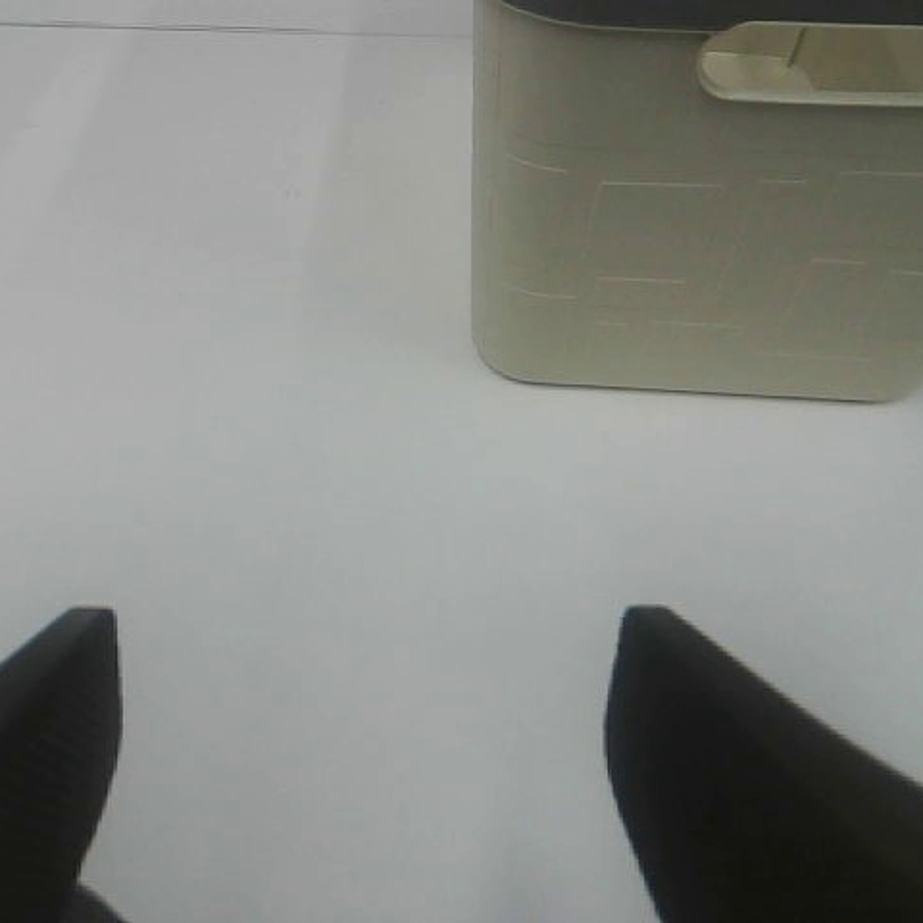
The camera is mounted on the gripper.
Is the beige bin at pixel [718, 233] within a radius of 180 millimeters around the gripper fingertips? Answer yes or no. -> no
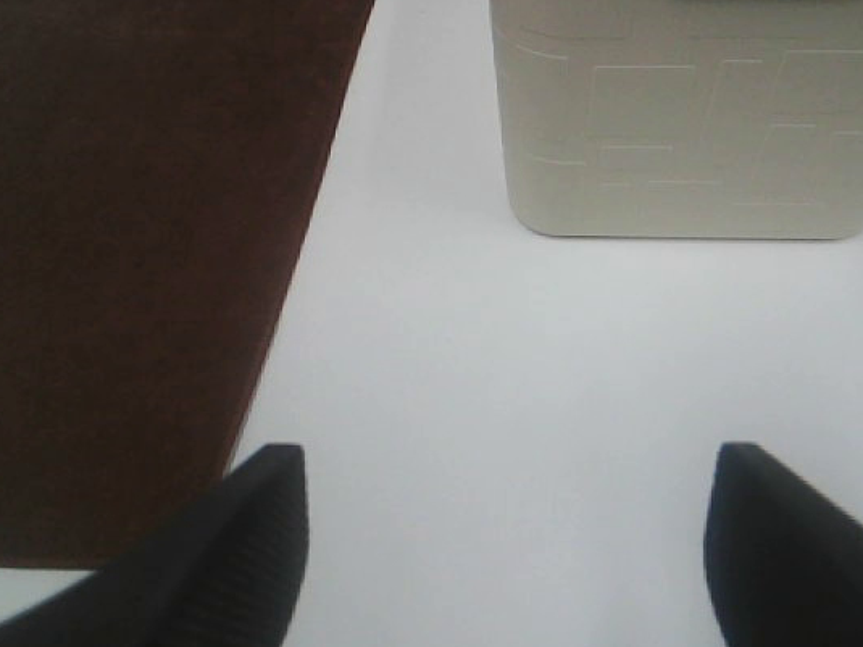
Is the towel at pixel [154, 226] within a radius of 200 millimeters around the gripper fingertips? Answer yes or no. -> no
